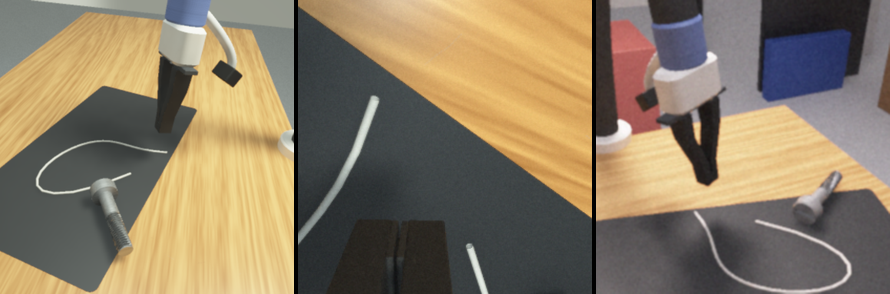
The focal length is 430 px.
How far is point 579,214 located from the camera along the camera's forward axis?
195 mm

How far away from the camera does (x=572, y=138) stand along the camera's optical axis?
17.2cm

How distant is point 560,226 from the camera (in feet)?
0.651

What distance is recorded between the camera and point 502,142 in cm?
17.0

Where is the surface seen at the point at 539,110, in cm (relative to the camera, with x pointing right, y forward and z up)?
(3.6, 16.4, 1.4)

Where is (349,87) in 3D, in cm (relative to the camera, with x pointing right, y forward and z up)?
(-3.4, 15.1, 2.1)

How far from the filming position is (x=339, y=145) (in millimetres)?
163

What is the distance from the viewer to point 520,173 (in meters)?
0.179

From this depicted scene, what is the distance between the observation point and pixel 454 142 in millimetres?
168

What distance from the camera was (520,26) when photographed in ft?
0.476

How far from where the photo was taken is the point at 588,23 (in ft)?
0.482
